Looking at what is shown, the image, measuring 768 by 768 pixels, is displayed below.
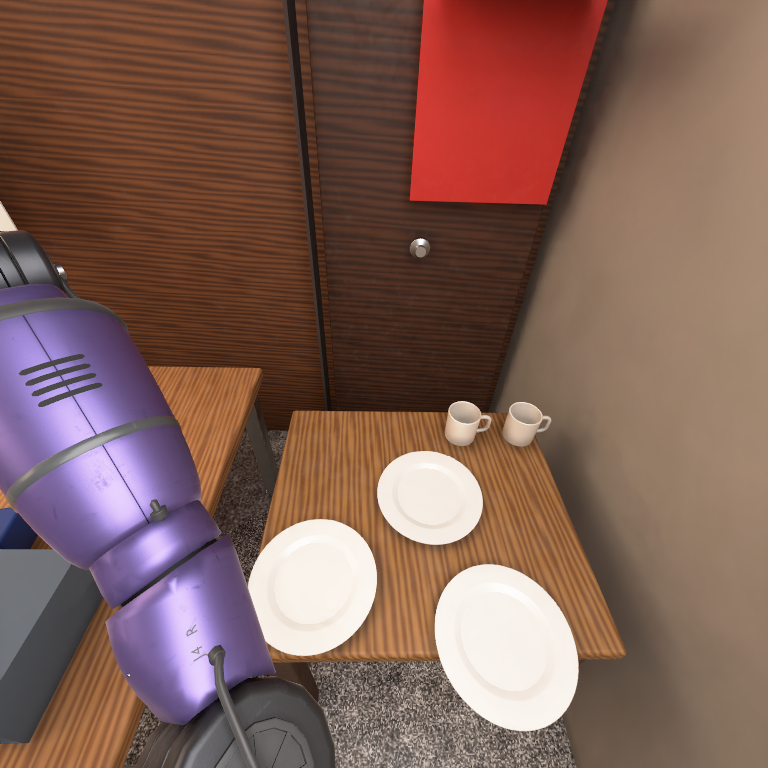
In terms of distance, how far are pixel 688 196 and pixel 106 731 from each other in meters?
1.466

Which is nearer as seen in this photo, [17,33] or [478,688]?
[478,688]

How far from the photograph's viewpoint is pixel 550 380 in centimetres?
131.2

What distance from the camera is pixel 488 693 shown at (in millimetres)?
623

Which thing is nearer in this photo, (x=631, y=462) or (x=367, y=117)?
(x=631, y=462)

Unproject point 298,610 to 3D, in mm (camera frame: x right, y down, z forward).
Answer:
(-166, 441, 715)

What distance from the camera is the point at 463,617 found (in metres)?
0.714

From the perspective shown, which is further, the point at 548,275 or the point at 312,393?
the point at 312,393

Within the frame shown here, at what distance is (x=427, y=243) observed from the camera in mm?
1235

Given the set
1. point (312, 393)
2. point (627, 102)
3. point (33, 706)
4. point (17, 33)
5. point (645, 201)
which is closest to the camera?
point (33, 706)

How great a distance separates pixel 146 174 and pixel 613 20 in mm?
1463

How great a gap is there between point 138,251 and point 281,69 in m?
0.832

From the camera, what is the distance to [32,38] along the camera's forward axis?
101.4 centimetres

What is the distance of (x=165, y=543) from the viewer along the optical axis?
0.277 m

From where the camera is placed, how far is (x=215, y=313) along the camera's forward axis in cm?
158.7

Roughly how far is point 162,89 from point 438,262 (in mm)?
985

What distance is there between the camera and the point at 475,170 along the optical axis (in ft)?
3.475

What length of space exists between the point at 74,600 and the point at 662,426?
1248 mm

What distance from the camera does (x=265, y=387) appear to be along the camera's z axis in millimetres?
1872

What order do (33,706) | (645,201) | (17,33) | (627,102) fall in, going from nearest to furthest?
1. (33,706)
2. (645,201)
3. (627,102)
4. (17,33)

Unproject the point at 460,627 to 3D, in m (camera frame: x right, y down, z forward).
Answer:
(0.146, 0.464, 0.700)

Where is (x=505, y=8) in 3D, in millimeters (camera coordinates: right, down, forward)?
(279, -862, 844)

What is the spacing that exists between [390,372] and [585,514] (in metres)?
0.911
